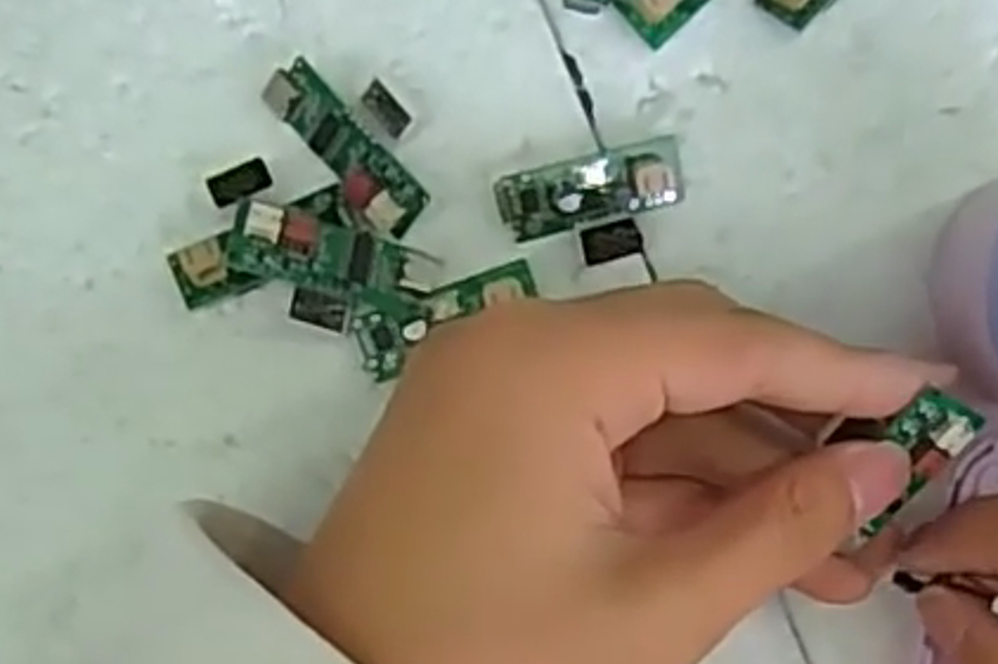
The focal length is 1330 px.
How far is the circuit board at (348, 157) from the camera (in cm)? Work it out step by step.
Edges: (274, 73), (412, 224)
Physical span ≈ 4.2 cm
Apparent span = √((412 - 274)² + (224 - 73)²) = 205 px
Depth = focal length · physical span / apparent span = 1330 · 4.2 / 205 = 27.2 cm
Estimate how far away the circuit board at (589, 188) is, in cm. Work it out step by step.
Edges: (498, 213), (681, 168)
Physical span ≈ 4.0 cm
Apparent span = √((681 - 498)² + (213 - 168)²) = 188 px
Depth = focal length · physical span / apparent span = 1330 · 4.0 / 188 = 28.3 cm
